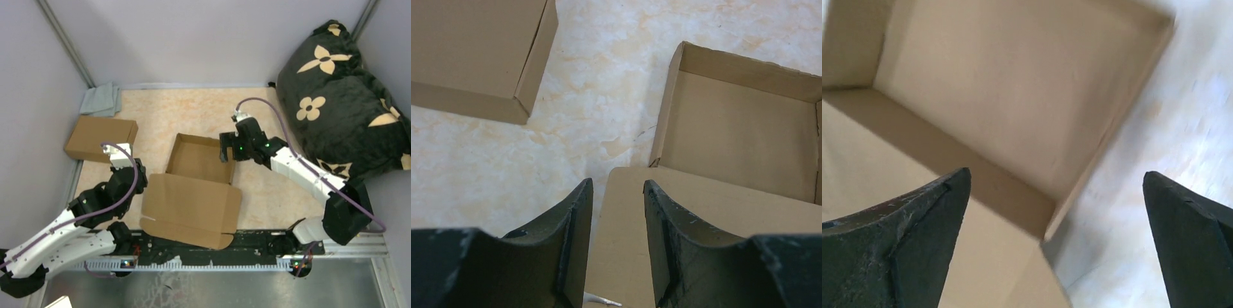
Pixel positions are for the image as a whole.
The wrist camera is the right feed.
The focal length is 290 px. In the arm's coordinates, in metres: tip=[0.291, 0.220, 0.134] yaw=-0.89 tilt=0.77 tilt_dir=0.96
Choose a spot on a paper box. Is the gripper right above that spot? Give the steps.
Paper box: pixel (1009, 85)
Spot straight below the gripper: (1090, 144)
Gap right in the image ≈ -0.078 m
Gap up in the image ≈ 0.053 m
Image right, in the arm's axes = (cos(yaw), sin(yaw)) = (cos(-0.89), sin(-0.89)) = (0.629, -0.777)
Image up, in the arm's axes = (-sin(yaw), cos(yaw)) = (0.777, 0.629)
Move = gap right · image right + gap up · image up = -0.078 · (0.629, -0.777) + 0.053 · (0.777, 0.629) = (-0.008, 0.094) m
New position = tip + move = (0.291, 0.220) + (-0.008, 0.094) = (0.283, 0.314) m
Distance to move = √((-0.008)² + 0.094²) = 0.094 m
Lined up (within 0.02 m)? 0.094 ≥ 0.02, so no
